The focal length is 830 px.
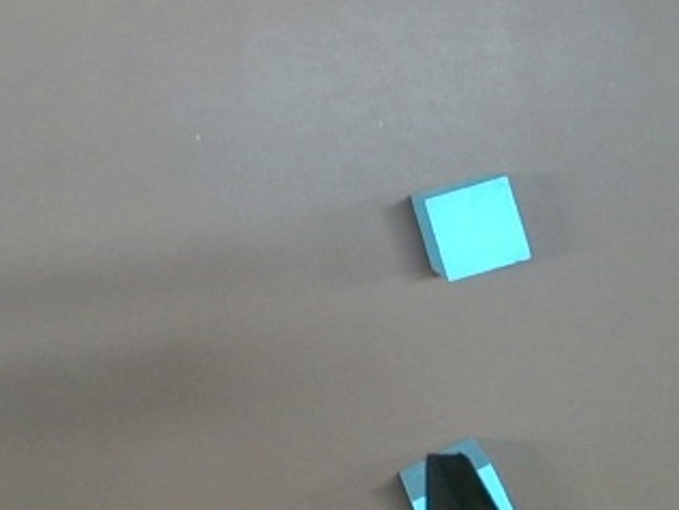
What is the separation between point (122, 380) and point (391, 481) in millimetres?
216

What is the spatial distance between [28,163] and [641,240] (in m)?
0.463

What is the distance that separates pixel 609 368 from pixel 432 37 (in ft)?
0.918

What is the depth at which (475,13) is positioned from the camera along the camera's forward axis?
2.022 feet

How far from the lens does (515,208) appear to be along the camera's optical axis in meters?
0.574

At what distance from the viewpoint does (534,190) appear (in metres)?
0.634

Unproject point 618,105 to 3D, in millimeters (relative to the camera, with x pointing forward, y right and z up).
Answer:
(633, 205, 112)

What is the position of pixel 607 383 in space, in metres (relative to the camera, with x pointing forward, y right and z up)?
(0.655, 0.197, -0.093)

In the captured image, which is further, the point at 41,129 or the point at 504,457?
the point at 504,457

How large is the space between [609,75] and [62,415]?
0.484 meters

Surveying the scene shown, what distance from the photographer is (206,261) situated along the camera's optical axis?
24.41 inches

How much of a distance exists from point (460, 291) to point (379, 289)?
0.060 metres

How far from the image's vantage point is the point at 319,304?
631 millimetres

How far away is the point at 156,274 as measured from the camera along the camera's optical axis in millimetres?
618

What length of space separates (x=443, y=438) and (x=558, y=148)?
0.233 meters

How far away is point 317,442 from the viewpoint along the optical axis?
64.2 centimetres

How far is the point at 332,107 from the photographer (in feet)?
2.019

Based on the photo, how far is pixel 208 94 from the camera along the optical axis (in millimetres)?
606

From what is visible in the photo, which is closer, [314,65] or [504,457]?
[314,65]

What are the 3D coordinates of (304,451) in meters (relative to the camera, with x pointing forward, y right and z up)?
(0.642, -0.028, -0.147)

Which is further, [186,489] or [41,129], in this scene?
[186,489]
